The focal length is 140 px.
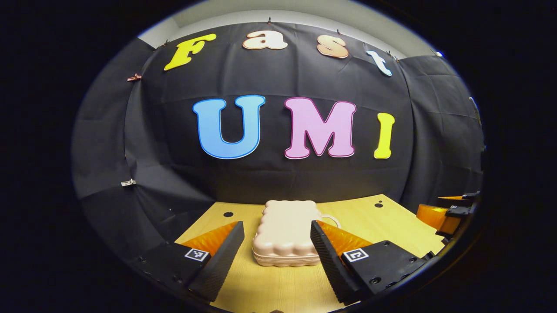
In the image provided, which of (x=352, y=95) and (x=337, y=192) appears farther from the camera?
(x=337, y=192)

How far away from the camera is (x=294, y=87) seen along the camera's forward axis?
54.6 centimetres

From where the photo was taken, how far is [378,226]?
1.488ft

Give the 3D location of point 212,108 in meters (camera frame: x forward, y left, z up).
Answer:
(0.553, 0.305, 0.272)

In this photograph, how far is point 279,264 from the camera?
1.003ft

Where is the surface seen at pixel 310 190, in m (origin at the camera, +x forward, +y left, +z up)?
(0.716, -0.174, -0.186)

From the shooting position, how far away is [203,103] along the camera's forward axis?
1.786ft

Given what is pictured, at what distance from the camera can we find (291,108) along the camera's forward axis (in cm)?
57.3

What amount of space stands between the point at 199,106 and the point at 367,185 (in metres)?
1.05

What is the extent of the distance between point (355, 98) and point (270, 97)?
42.3 centimetres

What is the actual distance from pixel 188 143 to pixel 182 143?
4.3 centimetres

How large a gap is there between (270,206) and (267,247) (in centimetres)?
22.3

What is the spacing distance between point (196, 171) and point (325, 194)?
28.74 inches

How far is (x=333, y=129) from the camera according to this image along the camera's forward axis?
1.968 feet

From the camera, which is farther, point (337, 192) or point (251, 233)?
point (337, 192)

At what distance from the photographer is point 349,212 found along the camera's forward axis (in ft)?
2.06

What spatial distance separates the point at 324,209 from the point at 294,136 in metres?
0.47

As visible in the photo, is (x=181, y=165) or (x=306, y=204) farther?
(x=181, y=165)

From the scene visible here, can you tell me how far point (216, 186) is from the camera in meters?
0.71

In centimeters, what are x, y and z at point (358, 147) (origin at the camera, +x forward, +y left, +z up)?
(62.9, -41.5, 7.3)

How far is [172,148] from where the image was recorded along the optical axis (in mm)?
608
